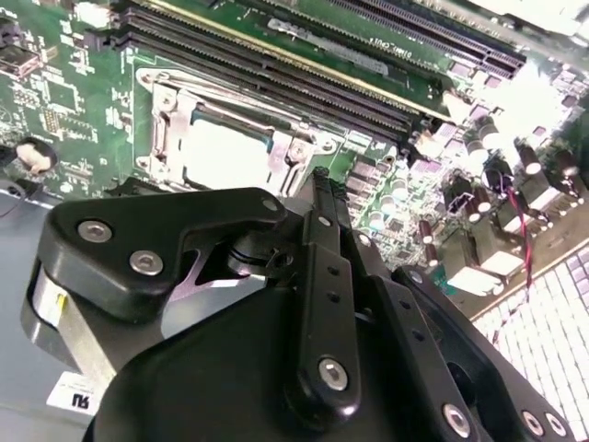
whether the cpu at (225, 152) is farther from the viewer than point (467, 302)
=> Nope.
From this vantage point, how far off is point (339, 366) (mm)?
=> I'd estimate 64 millimetres.
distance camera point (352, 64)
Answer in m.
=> Roughly 0.133 metres.
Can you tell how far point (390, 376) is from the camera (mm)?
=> 76 millimetres from the camera.
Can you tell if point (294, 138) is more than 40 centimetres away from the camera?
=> Nope.
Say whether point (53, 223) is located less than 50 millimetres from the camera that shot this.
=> Nope.
